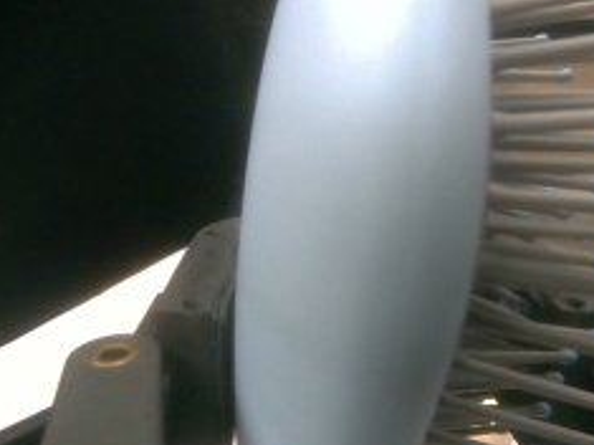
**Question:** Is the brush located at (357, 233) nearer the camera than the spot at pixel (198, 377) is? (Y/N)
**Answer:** Y.

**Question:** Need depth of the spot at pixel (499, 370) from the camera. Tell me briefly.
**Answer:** 7.3 centimetres or so.

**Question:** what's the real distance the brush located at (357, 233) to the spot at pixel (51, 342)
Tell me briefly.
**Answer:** Roughly 52.0 centimetres.

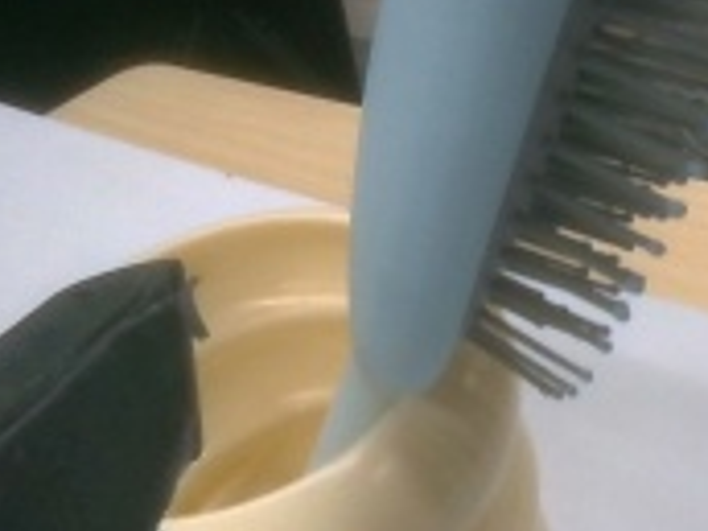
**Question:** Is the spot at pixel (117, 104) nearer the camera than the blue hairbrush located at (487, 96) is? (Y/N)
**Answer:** N.

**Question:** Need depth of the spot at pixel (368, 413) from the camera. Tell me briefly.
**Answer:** 15.2 centimetres or so.

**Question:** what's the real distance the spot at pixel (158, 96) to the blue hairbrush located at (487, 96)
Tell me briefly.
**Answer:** Roughly 48.6 centimetres.

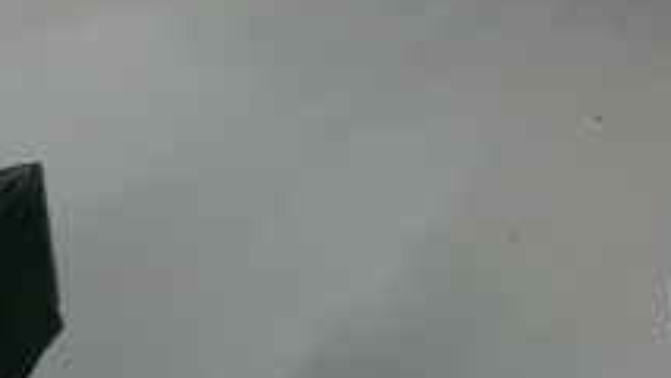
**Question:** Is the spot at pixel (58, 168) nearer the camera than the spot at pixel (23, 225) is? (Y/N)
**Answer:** N.

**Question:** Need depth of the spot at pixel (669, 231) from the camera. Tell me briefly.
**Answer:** 18.4 centimetres or so.

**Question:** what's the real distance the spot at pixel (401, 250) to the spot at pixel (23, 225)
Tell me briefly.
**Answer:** Roughly 11.0 centimetres.

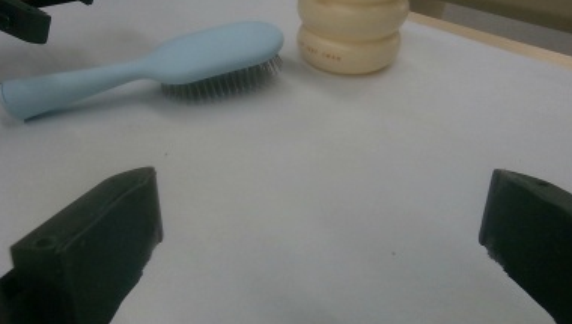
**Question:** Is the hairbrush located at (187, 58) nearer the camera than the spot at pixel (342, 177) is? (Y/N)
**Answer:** N.

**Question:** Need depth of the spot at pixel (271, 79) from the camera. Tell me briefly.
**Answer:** 31.0 centimetres or so.

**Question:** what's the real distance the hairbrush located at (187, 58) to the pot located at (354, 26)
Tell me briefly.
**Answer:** Roughly 14.2 centimetres.

